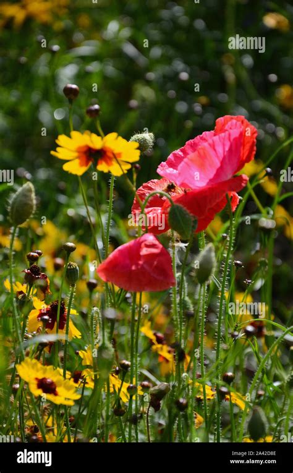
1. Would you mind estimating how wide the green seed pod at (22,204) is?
1.3 cm
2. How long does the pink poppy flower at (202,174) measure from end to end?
7.2 cm
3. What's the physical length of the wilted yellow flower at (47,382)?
3.4 cm
